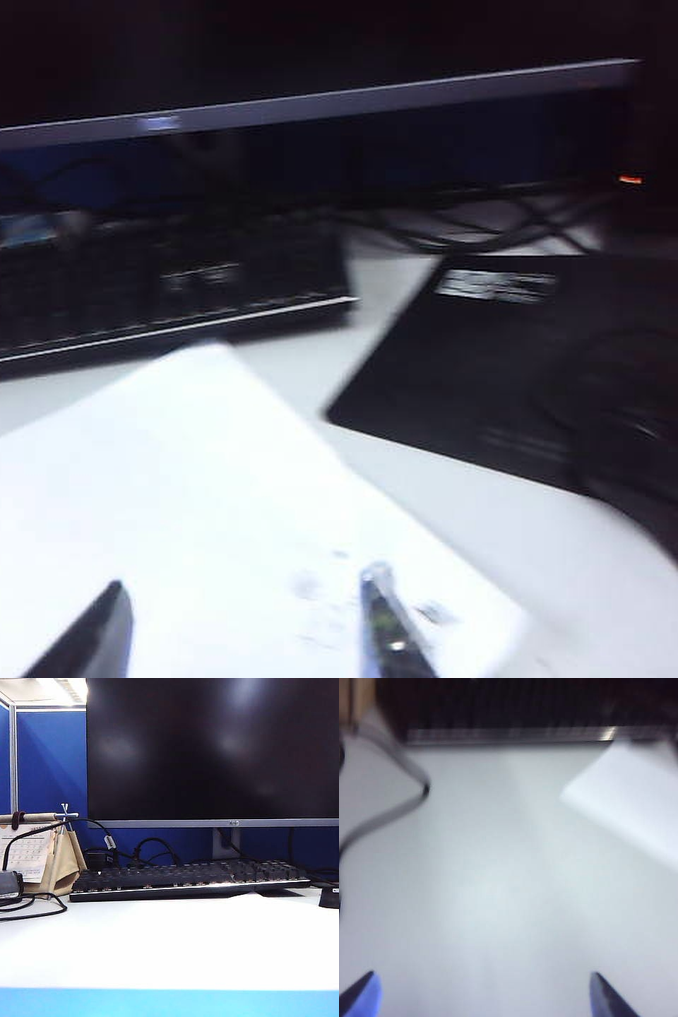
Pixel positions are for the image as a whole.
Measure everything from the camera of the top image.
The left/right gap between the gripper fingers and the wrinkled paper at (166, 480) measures 7.1 centimetres to the left.
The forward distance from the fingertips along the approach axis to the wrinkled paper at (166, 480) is 20.0 centimetres.
